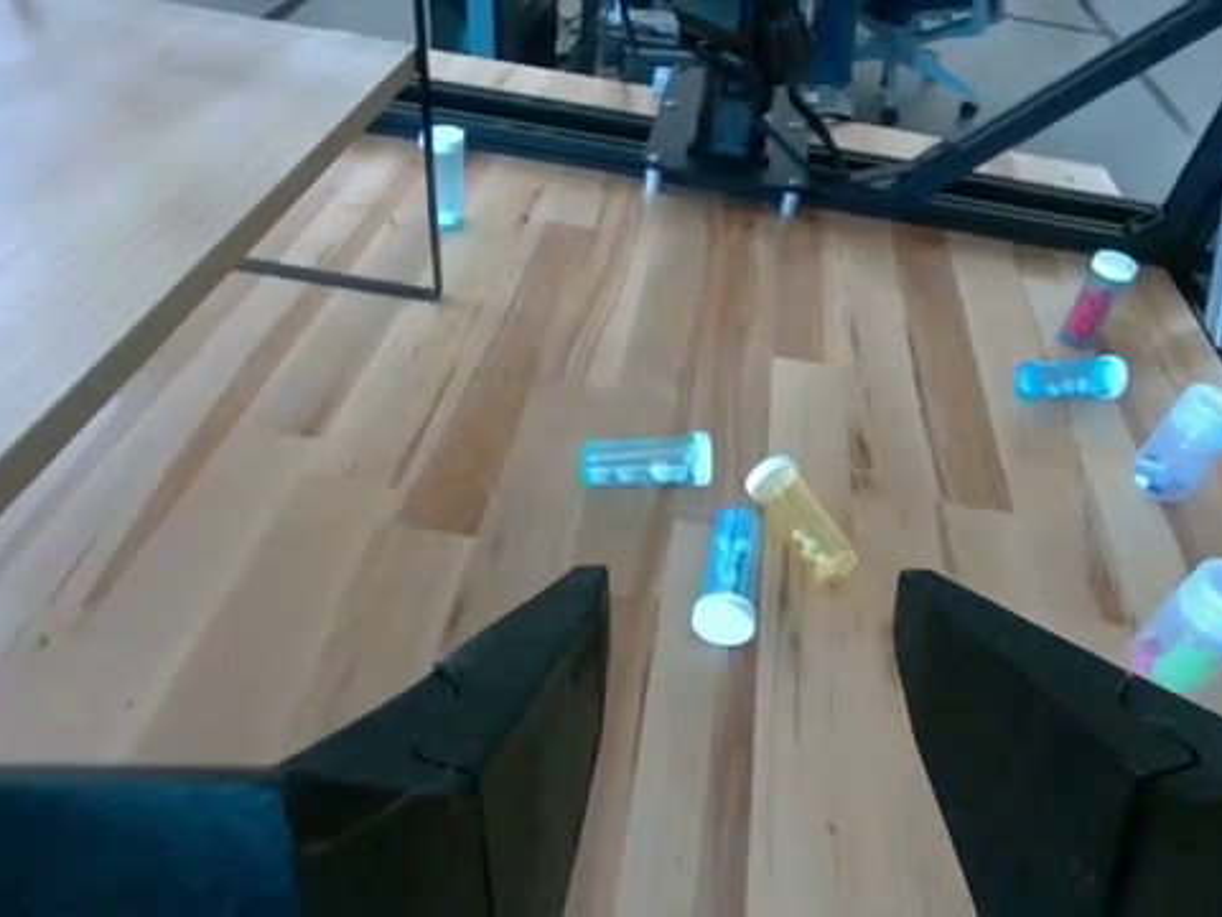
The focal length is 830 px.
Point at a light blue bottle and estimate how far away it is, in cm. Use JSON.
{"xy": [1052, 380], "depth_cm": 50.2}
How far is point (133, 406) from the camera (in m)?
0.405
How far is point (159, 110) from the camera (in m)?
0.320
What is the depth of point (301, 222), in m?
0.540
